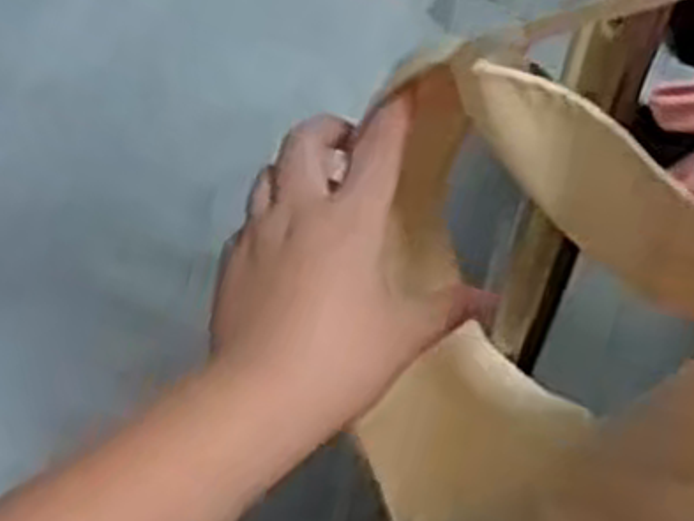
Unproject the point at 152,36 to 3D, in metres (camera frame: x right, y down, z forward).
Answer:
(-0.172, -0.199, 1.170)

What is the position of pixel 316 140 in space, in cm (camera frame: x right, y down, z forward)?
(-1.2, -4.6, 51.3)

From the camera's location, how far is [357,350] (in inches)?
18.35

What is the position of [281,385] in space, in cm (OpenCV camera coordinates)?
(-2.2, 4.1, 44.6)

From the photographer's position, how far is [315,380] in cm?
45.2

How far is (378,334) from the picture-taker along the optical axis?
1.552 feet

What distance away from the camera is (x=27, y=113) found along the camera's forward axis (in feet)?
3.703

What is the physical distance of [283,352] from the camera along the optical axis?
0.456 m

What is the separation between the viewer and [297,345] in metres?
0.458

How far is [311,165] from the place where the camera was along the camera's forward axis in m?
0.505

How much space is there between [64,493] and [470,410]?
0.276 meters

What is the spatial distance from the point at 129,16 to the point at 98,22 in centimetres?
2.9

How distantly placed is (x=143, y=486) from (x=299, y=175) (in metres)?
0.144

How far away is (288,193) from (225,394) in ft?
0.309

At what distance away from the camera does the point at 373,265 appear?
48.1 centimetres

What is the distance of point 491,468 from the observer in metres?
0.635

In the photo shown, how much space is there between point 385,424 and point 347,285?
0.624 ft
